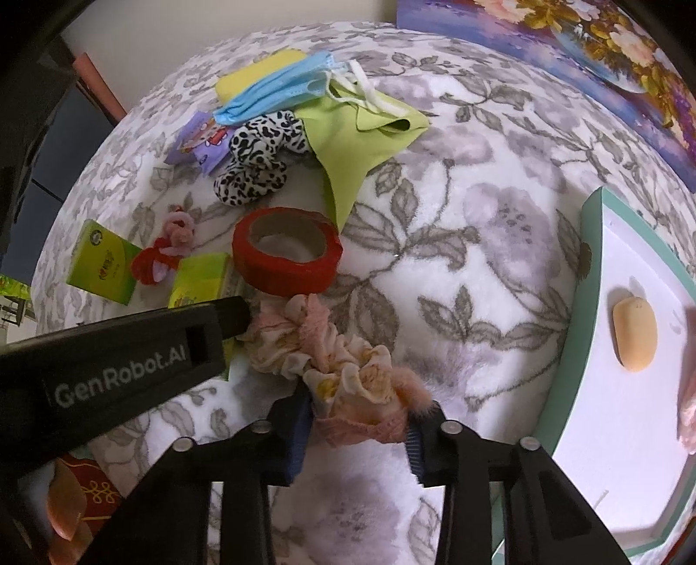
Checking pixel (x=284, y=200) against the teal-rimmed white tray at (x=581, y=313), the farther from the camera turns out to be pixel (x=284, y=200).
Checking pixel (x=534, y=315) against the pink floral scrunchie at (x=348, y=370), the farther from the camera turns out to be pixel (x=534, y=315).
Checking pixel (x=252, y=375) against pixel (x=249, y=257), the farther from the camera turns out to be pixel (x=252, y=375).
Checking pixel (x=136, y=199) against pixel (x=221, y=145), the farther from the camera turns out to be pixel (x=136, y=199).
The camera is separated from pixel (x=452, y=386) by 5 inches.
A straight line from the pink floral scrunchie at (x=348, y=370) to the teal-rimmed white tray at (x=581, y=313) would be 5 inches long.
